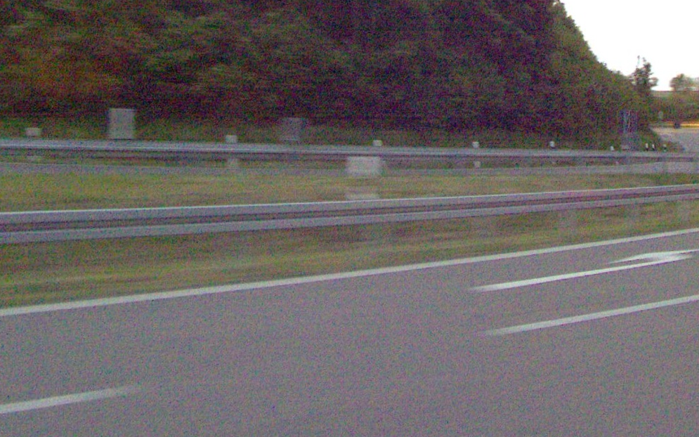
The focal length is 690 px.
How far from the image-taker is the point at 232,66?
87.8ft

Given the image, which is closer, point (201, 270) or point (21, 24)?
point (201, 270)

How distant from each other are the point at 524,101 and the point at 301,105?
1265 cm

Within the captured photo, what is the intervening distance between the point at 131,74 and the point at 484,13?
18339 millimetres

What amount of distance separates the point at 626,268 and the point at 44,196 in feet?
27.4

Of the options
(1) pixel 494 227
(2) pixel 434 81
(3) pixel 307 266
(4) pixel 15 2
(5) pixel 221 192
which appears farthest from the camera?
(2) pixel 434 81

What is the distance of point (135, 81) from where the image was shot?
82.5ft

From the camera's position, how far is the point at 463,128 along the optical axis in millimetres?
31963

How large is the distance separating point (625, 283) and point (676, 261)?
2.01m

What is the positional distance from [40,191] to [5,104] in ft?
49.7

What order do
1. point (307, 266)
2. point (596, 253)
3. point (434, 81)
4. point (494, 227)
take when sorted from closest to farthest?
point (307, 266) → point (596, 253) → point (494, 227) → point (434, 81)

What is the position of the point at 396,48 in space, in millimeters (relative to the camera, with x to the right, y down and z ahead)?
(1957, -6789, 28504)

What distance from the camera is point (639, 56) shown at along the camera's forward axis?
240 ft

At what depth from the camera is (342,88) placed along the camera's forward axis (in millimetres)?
28317

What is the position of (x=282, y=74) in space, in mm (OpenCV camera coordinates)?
(-2465, -5272, 26557)

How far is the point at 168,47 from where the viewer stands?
81.5 feet

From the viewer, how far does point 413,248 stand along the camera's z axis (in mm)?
11223

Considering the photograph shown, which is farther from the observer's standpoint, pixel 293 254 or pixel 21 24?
pixel 21 24

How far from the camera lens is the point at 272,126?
26993 millimetres

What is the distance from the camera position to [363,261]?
9.50m

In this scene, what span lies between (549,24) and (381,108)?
1161cm

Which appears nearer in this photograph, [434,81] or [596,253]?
[596,253]

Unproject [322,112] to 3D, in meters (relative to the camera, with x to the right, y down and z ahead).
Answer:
(-1.02, -4.11, 28.18)
